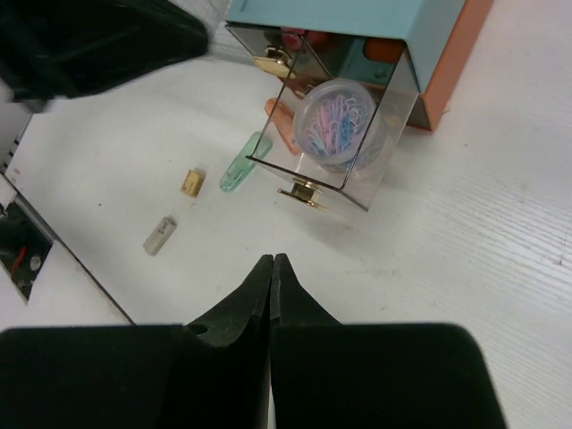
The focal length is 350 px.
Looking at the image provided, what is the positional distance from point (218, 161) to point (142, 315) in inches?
9.19

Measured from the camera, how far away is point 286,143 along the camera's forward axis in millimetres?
407

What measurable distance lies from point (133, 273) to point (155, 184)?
131 mm

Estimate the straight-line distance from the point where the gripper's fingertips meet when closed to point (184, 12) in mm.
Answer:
145

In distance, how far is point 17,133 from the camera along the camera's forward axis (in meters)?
0.820

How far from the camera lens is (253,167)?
0.435 m

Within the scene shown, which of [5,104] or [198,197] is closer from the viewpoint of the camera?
[198,197]

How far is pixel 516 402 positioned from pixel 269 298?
27.9 centimetres

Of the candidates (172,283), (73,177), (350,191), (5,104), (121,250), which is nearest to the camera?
(350,191)

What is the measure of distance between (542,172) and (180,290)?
40.8 centimetres

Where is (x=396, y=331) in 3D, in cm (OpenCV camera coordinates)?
(1.0, 1.1, 3.3)

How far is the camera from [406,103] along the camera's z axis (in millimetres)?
257

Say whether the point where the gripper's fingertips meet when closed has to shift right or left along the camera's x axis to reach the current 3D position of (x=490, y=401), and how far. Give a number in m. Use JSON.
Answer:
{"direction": "right", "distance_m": 0.022}

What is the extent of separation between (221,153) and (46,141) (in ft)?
1.513

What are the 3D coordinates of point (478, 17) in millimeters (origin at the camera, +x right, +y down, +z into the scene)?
(172, -180, 314)

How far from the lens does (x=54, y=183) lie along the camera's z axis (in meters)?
0.649

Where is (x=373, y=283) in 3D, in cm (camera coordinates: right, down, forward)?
(8.2, 6.4, 34.0)

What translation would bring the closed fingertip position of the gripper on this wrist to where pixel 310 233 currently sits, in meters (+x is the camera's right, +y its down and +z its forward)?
(0.030, -0.001, 0.233)

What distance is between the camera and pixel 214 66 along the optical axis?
1.660 feet

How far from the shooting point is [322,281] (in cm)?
36.5

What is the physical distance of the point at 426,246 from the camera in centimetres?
32.4

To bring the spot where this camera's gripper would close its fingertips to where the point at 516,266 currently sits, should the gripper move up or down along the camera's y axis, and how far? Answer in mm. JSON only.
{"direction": "down", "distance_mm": 22}

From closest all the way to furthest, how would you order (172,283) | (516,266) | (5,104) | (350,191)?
(350,191), (516,266), (172,283), (5,104)

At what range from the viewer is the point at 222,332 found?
0.073m

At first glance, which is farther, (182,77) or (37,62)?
(182,77)

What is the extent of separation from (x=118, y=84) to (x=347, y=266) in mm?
253

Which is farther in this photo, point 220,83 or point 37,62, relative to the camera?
point 220,83
